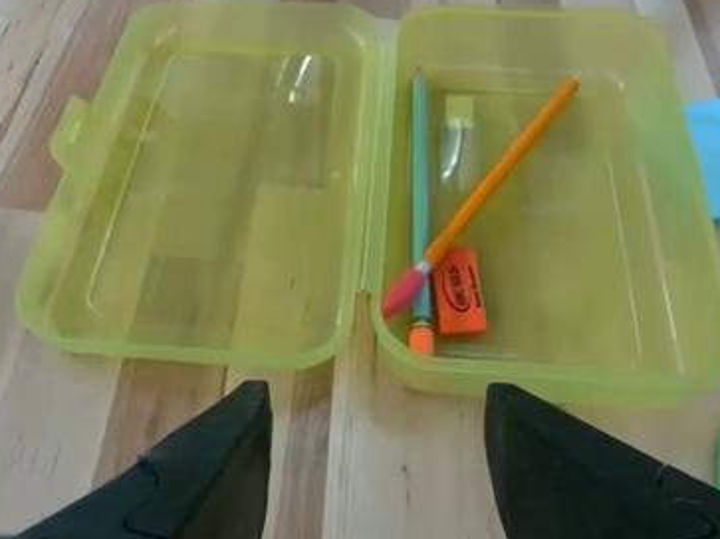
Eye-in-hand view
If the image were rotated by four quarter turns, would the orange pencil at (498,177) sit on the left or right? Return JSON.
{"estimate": "right"}
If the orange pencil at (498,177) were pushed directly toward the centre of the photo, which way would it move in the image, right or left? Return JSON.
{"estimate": "left"}
